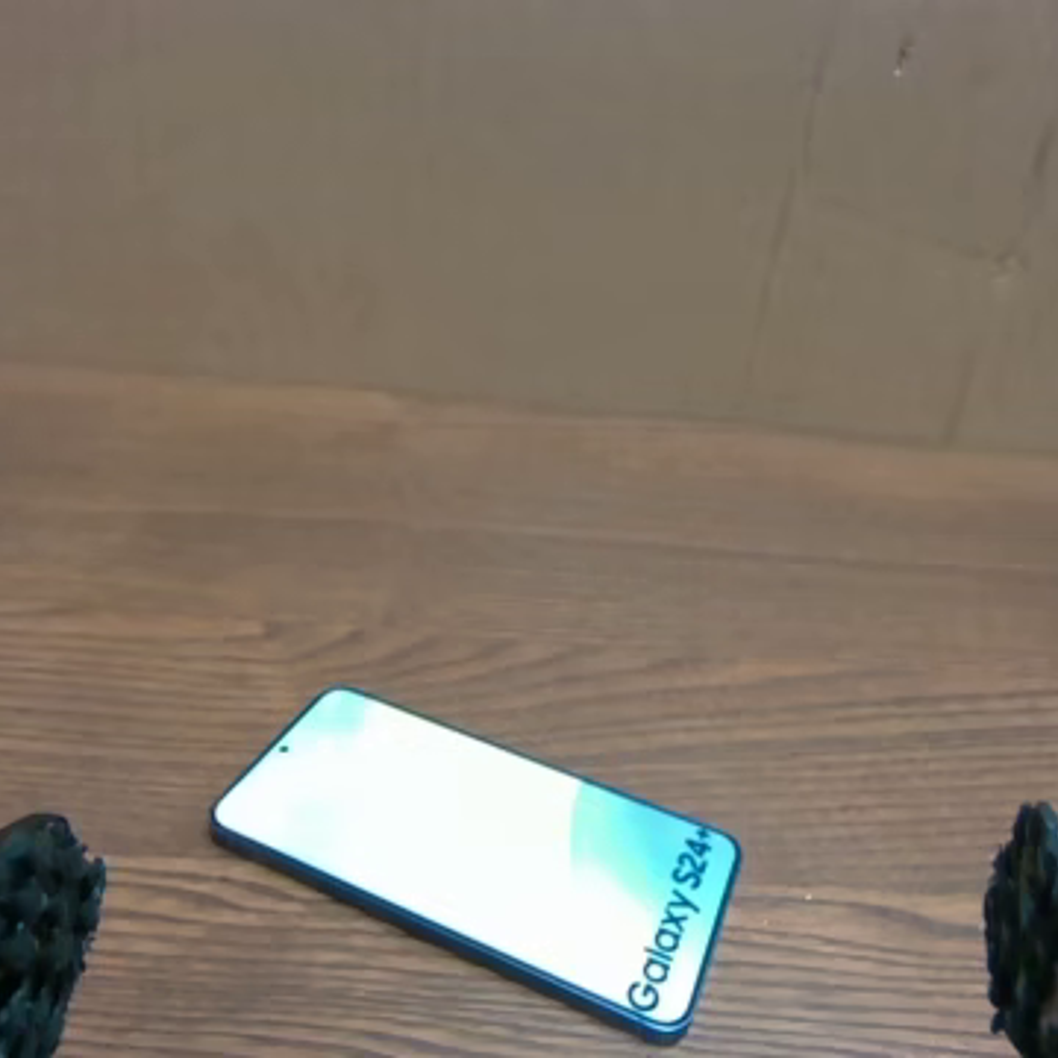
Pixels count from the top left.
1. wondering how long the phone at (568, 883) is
0.156m
